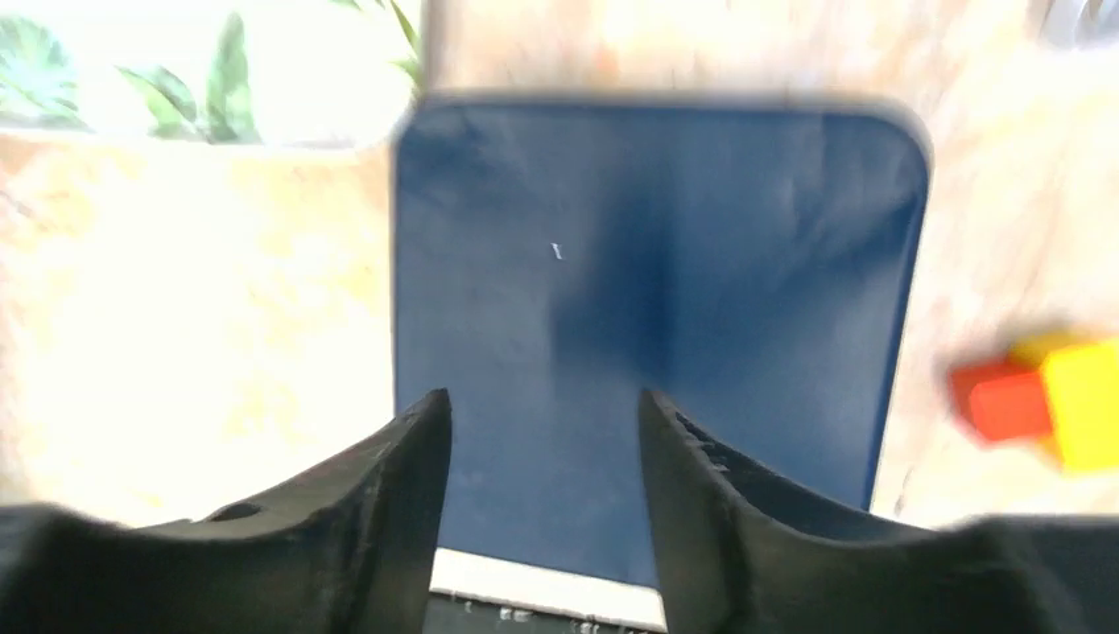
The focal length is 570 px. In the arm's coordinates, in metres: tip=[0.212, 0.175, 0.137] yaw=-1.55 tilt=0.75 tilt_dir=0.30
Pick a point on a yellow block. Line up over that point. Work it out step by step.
Yellow block: pixel (1074, 359)
Where the gripper would land: (590, 350)
Gap right in the image: about 0.176 m
Gap up in the image: about -0.003 m
Image right, in the arm's axes = (cos(yaw), sin(yaw)) = (cos(-1.55), sin(-1.55)) = (0.021, -1.000)
Image up, in the arm's axes = (-sin(yaw), cos(yaw)) = (1.000, 0.021)
Move = gap right * image right + gap up * image up = 0.176 * (0.021, -1.000) + (-0.003) * (1.000, 0.021) = (0.001, -0.176) m
New position = tip + move = (0.212, 0.175) + (0.001, -0.176) = (0.213, -0.001) m
Distance to move = sqrt(0.001^2 + (-0.176)^2) = 0.176 m
Lined up before moving (within 0.02 m)? 0.176 >= 0.02, so no
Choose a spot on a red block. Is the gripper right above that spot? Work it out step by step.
Red block: pixel (996, 386)
Where the gripper would land: (590, 350)
Gap right in the image: about 0.152 m
Gap up in the image: about -0.014 m
Image right, in the arm's axes = (cos(yaw), sin(yaw)) = (cos(-1.55), sin(-1.55)) = (0.021, -1.000)
Image up, in the arm's axes = (-sin(yaw), cos(yaw)) = (1.000, 0.021)
Move = gap right * image right + gap up * image up = 0.152 * (0.021, -1.000) + (-0.014) * (1.000, 0.021) = (-0.011, -0.152) m
New position = tip + move = (0.212, 0.175) + (-0.011, -0.152) = (0.201, 0.023) m
Distance to move = sqrt((-0.011)^2 + (-0.152)^2) = 0.152 m
Lined up (within 0.02 m)? 0.152 >= 0.02, so no
